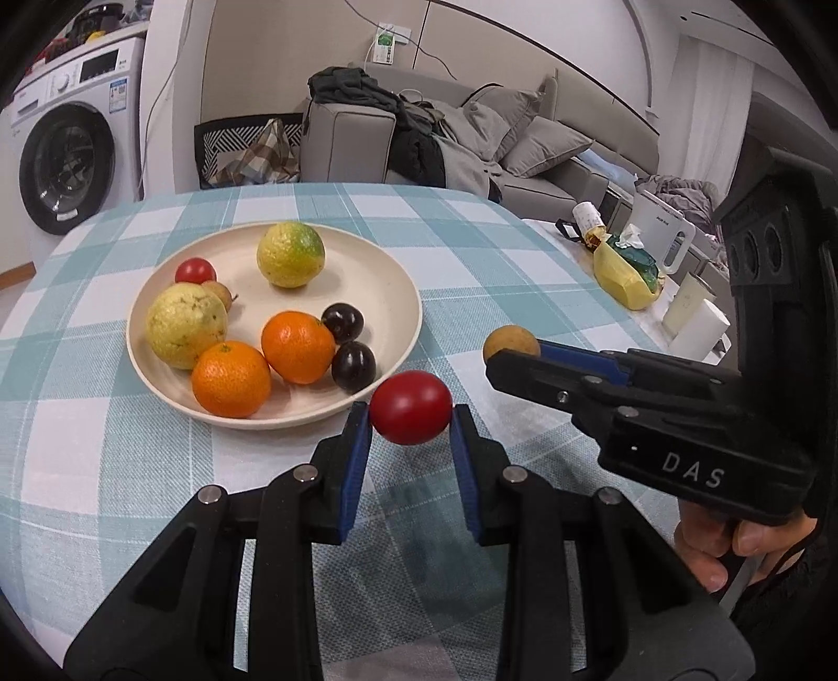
With respect to the picture, does the red tomato located at [411, 407] head down or up to reach the cream oval plate located at [359, 275]?

Up.

Moving the cream oval plate located at [359, 275] toward the round tan fruit located at [510, 337]: is that a move to the left or to the right in this view?

Right.

Is the red tomato located at [411, 407] too wide for fingers limited to a 15 mm opening?

Yes.

Is the cream oval plate located at [359, 275] farther from the camera or closer to it than the round tan fruit located at [510, 337]?

Farther.

Does the cream oval plate located at [359, 275] lie farther from the camera than the red tomato located at [411, 407], or closer to it?

Farther.

